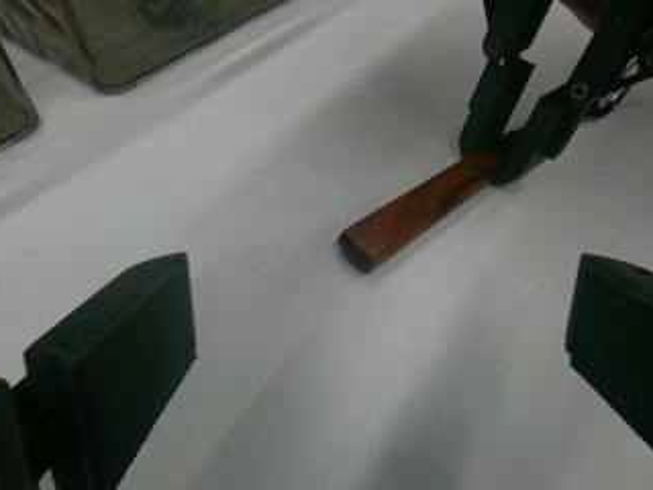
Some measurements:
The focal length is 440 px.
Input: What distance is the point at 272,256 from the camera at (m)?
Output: About 0.154 metres.
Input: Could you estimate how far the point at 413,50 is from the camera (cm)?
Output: It's roughly 24.4 centimetres from the lens.
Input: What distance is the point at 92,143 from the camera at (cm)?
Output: 18.1 centimetres from the camera.
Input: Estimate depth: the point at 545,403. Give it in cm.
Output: I'd estimate 12.8 centimetres.
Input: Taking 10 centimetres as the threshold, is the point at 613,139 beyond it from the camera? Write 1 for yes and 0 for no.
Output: 1
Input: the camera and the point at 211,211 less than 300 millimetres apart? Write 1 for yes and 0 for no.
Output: 1
